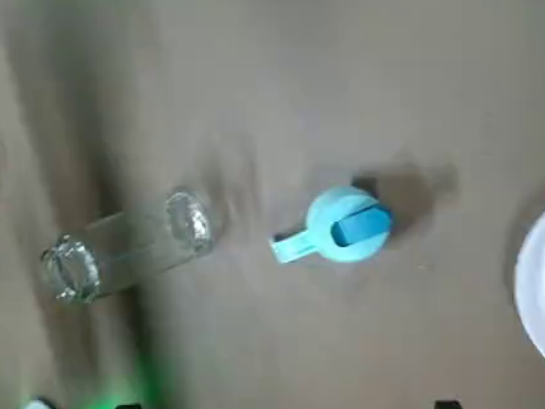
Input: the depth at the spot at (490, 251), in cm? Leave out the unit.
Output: 37.9
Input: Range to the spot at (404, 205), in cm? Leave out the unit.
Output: 41.5
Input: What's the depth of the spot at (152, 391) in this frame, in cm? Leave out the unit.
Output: 75.1
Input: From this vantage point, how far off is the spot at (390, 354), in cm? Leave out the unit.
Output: 46.7
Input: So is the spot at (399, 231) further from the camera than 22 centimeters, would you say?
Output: Yes.
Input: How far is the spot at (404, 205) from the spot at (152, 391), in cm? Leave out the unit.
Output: 52.9
